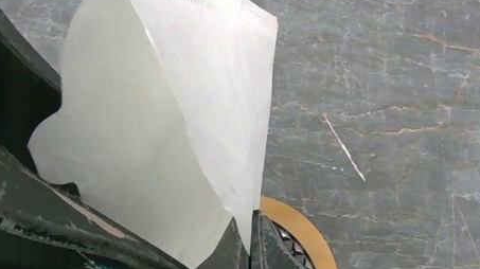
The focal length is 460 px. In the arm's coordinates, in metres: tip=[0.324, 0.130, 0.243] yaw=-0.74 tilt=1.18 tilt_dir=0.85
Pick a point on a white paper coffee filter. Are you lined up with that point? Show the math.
White paper coffee filter: at (171, 140)
Going straight down, the gripper lands at: (251, 224)
Error right in the picture: about -0.020 m
Error up in the picture: about 0.018 m
Picture right, in the arm's axes = (cos(yaw), sin(yaw)) = (cos(-0.74), sin(-0.74)) = (0.738, -0.674)
Picture up, in the arm's axes = (-sin(yaw), cos(yaw)) = (0.674, 0.738)
Move = error right * picture right + error up * picture up = -0.020 * (0.738, -0.674) + 0.018 * (0.674, 0.738) = (-0.003, 0.027) m
Goal = tip + move = (0.324, 0.130) + (-0.003, 0.027) = (0.321, 0.157) m
Distance to move = sqrt((-0.003)^2 + 0.027^2) = 0.027 m
Lined up (within 0.02 m)? 0.027 >= 0.02, so no
